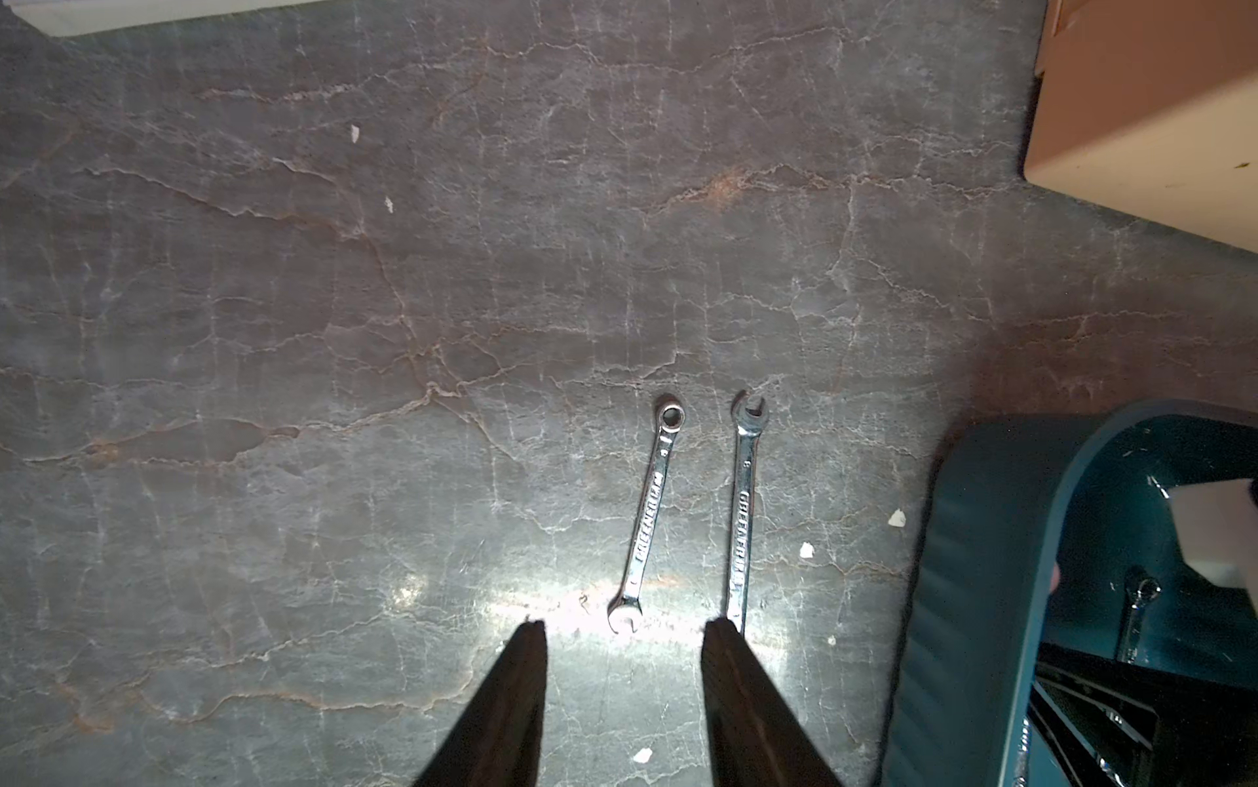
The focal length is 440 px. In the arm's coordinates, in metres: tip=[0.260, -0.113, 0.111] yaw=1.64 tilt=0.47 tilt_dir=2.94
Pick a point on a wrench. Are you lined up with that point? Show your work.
Wrench: at (670, 416)
Going straight down, the gripper lands at: (594, 505)
Error right in the image ~ 0.035 m
Error up in the image ~ 0.037 m
Image right, in the arm's axes = (cos(yaw), sin(yaw)) = (cos(1.64), sin(1.64)) = (-0.069, 0.998)
Image up, in the arm's axes = (-sin(yaw), cos(yaw)) = (-0.998, -0.069)
Move = error right * image right + error up * image up = 0.035 * (-0.069, 0.998) + 0.037 * (-0.998, -0.069) = (-0.039, 0.032) m
Goal = tip + move = (0.260, -0.113) + (-0.039, 0.032) = (0.221, -0.081) m
Length of the move = sqrt((-0.039)**2 + 0.032**2) = 0.050 m
Lined up (within 0.02 m)? 0.050 >= 0.02, so no
